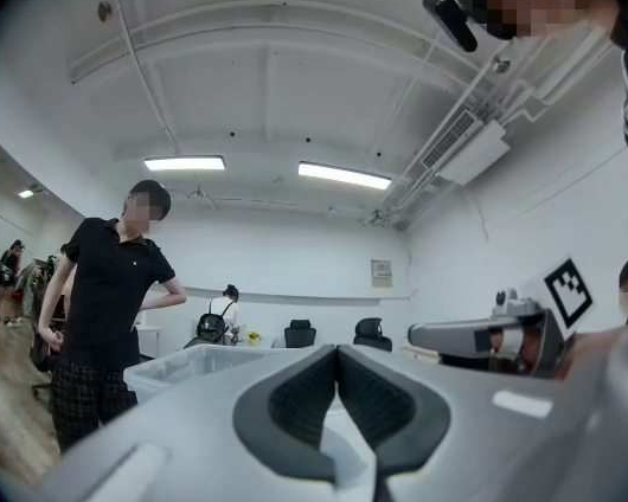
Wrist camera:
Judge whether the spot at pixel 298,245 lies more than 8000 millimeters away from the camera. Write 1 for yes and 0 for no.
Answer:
0
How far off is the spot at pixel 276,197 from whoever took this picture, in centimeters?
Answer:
298.0 centimeters or so.
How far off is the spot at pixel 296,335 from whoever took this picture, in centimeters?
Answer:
251.2 centimeters.
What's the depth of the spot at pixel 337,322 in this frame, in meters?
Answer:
2.907 meters or so.
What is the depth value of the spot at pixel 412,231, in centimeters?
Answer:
It's roughly 329.7 centimeters from the lens.
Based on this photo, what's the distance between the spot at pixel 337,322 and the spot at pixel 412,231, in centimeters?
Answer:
I'd say 233.4 centimeters.
